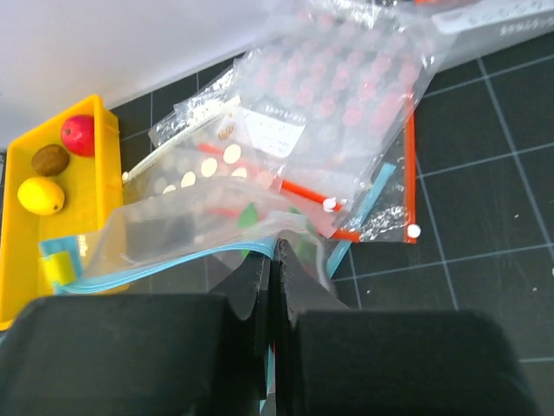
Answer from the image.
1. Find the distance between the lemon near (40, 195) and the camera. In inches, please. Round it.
24 in, roughly.
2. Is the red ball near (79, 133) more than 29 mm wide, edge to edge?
Yes.
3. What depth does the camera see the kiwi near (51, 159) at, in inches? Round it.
Looks like 26 in.
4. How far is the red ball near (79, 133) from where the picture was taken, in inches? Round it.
Around 23 in.
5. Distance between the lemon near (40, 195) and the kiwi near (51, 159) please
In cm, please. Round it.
Best guess: 8 cm.
